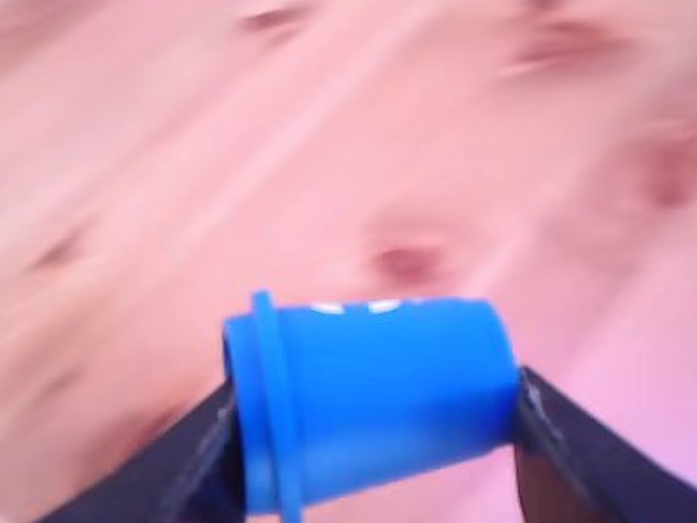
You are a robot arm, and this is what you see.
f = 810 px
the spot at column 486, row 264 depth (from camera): 29.6 centimetres.
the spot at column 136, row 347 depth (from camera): 29.7 centimetres.
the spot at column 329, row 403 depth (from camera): 11.3 centimetres.
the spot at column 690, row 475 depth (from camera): 25.0 centimetres.
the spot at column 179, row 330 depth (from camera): 29.8 centimetres.
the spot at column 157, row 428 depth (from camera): 28.0 centimetres.
